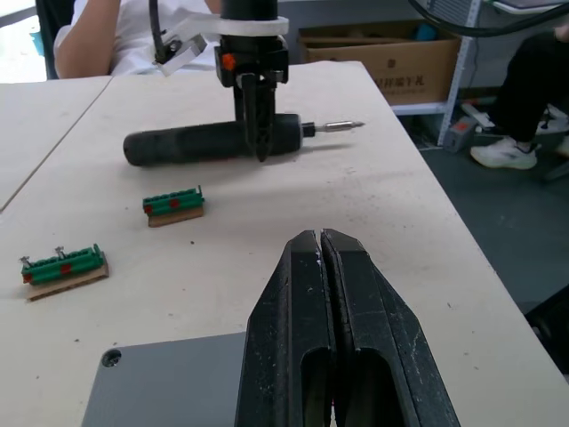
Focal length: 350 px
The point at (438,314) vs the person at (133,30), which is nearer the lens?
the point at (438,314)

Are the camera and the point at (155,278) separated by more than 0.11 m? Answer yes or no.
yes

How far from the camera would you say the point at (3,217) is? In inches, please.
12.2 in

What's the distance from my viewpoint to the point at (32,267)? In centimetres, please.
23.9 cm

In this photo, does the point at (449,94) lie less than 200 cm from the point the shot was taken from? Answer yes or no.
yes

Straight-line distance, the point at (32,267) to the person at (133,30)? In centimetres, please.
80.3 cm

